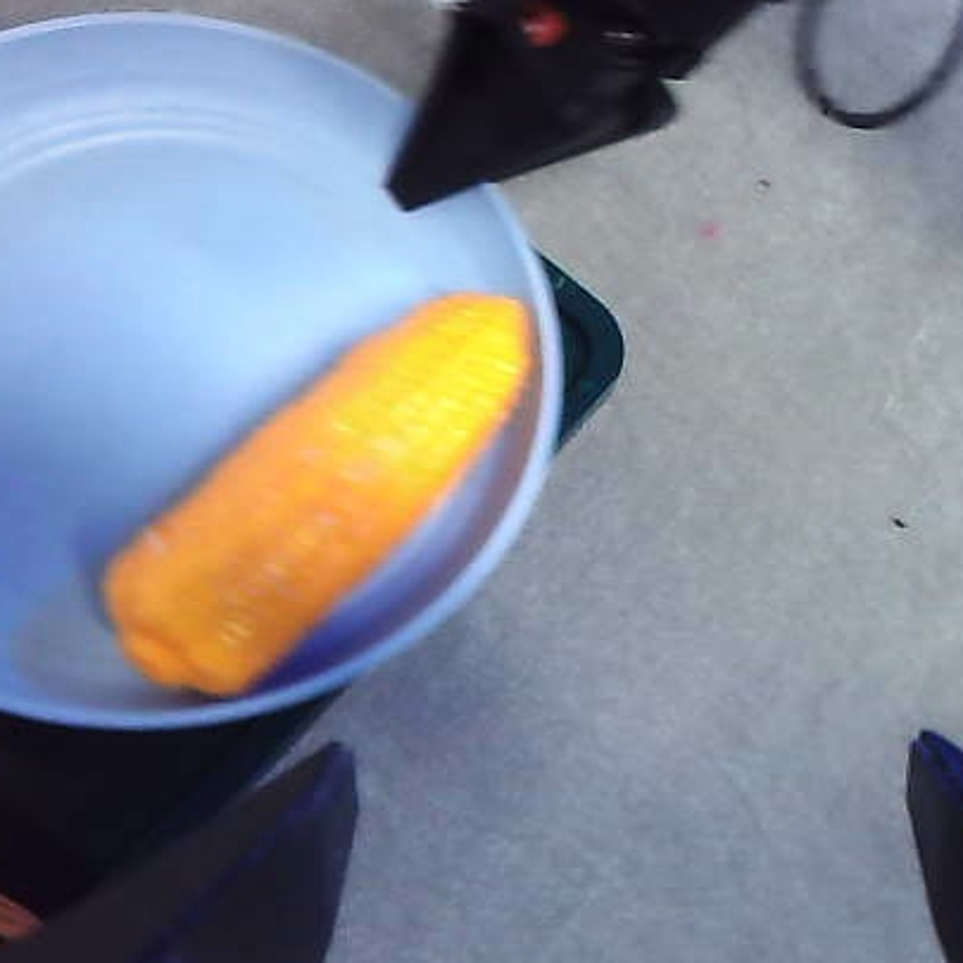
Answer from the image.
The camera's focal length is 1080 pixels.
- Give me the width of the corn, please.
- About 4.7 centimeters
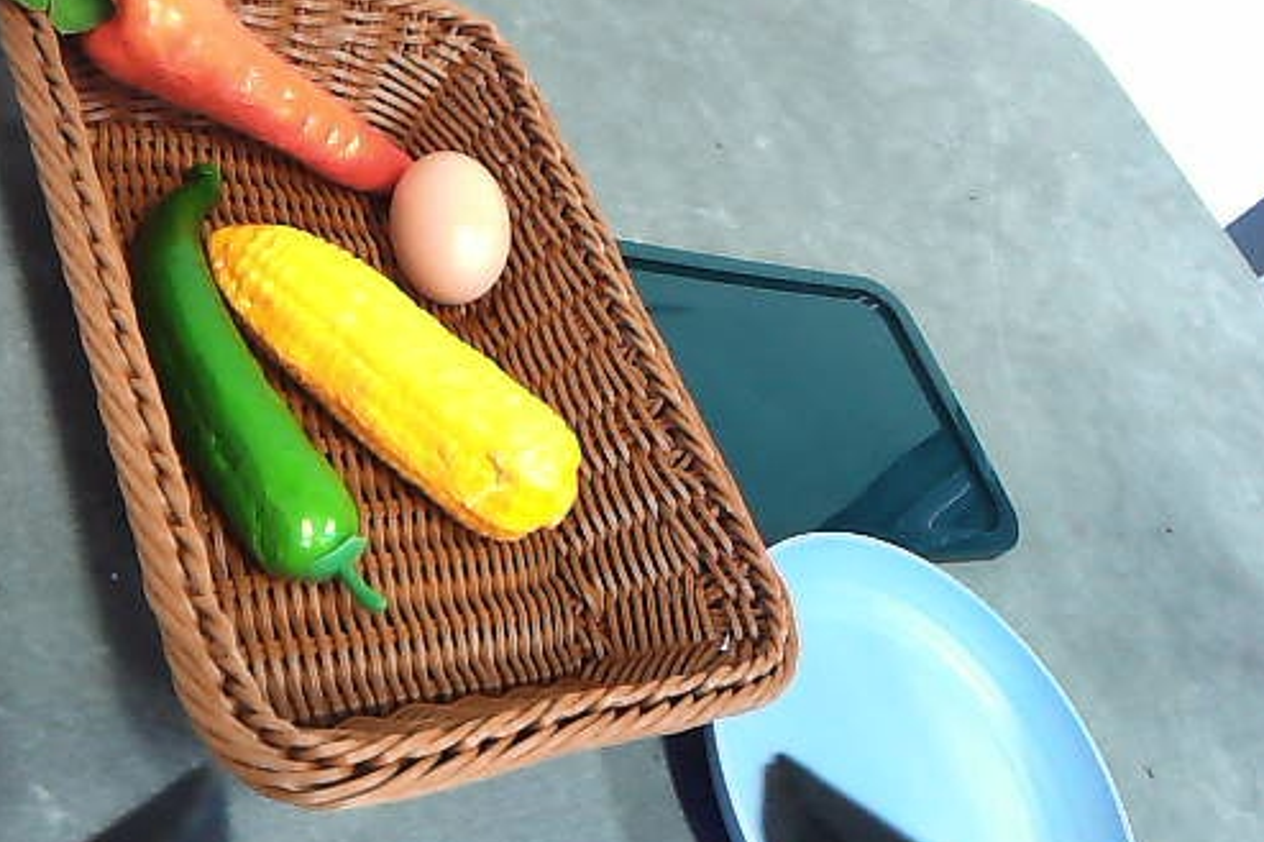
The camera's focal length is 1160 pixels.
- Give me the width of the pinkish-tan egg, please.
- About 4.3 centimeters
